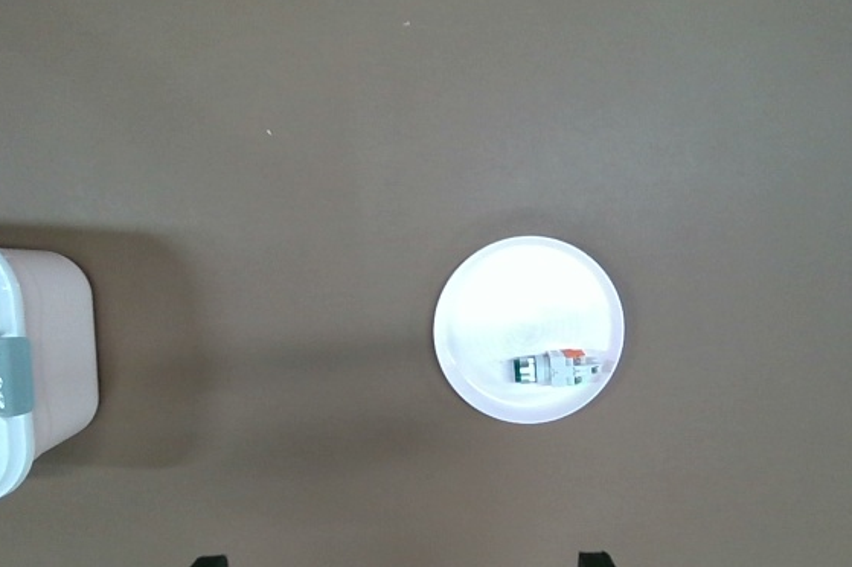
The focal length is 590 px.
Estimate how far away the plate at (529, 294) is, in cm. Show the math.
Physical size ≈ 18.4 cm
Edges: (433, 329), (622, 329)
Apparent size = 622 − 433 = 189 px
Distance from the camera = focal length × physical size ÷ apparent size = 590 × 18.4 ÷ 189 = 57.4 cm
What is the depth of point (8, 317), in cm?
47.1
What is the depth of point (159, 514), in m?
0.659
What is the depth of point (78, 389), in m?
0.584
